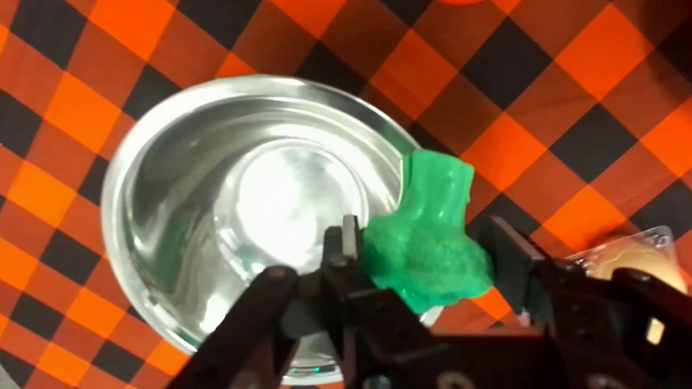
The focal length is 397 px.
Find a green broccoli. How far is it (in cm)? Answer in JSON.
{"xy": [427, 249], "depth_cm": 13.7}
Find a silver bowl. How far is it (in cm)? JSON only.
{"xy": [157, 210], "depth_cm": 23.4}
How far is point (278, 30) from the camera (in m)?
0.241
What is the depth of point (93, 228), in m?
0.307
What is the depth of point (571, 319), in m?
0.094
